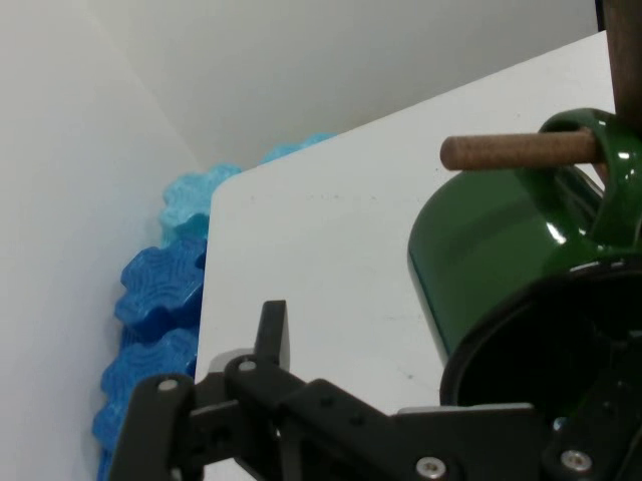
Give the depth of the peg at pixel (521, 150) relative to the camera.
A. 64.6 cm
B. 16.9 cm
C. 33.0 cm
D. 126.4 cm

B

How far is the green mug at pixel (482, 252) from where the picture was taken?
A. 10.5 cm
B. 35.4 cm
C. 64.9 cm
D. 19.3 cm

D

What's the depth of point (501, 199) in this frame?
A. 20.3 cm
B. 28.6 cm

A

Which has the lower depth value, point (479, 197) or point (390, 133)?
A. point (479, 197)
B. point (390, 133)

A

Would point (60, 25) be more than 56 cm from the camera in this shot?
A. Yes
B. No

A

